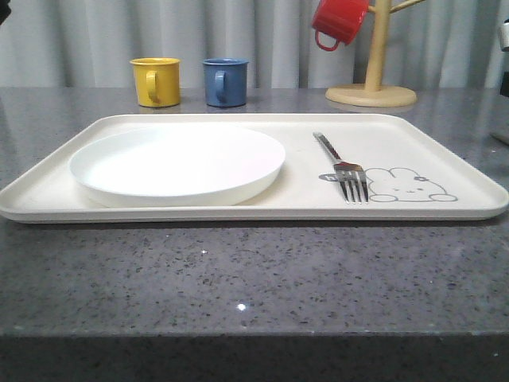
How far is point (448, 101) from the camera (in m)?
0.780
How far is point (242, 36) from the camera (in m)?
0.737
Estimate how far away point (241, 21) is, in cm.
72.6
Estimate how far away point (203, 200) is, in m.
0.269
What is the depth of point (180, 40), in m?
0.738
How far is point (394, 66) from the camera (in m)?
0.767
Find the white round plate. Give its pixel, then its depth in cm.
(106, 169), 36.2 cm
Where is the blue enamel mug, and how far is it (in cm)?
(225, 77), 59.2 cm
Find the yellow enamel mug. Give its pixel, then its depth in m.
(157, 78), 0.589 m
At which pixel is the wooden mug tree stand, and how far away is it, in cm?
(371, 93), 66.5 cm
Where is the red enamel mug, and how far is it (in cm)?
(341, 20), 60.8 cm
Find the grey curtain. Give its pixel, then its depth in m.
(44, 44), 0.747 m
